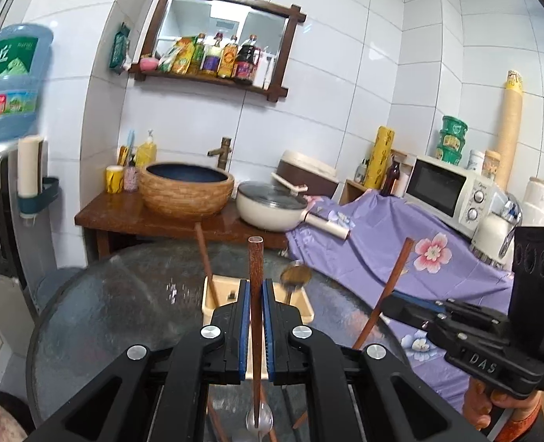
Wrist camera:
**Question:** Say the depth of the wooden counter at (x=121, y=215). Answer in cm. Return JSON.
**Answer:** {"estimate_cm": 72.7}

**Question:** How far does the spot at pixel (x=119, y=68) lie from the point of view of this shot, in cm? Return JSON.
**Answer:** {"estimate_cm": 63.5}

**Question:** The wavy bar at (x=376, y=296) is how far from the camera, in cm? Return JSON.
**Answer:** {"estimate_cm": null}

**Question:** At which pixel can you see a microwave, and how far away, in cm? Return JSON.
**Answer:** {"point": [449, 192], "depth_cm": 80.9}

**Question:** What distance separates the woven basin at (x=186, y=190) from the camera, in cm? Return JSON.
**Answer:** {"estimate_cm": 74.2}

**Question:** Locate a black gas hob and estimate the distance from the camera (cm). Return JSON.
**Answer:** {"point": null, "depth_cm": null}

